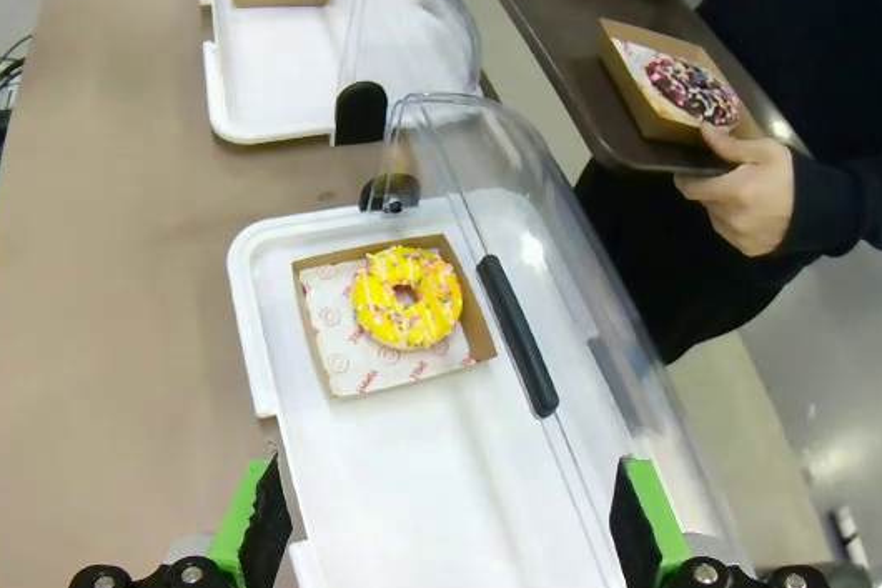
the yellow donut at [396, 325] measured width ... 0.092 metres
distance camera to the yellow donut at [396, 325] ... 0.490 metres
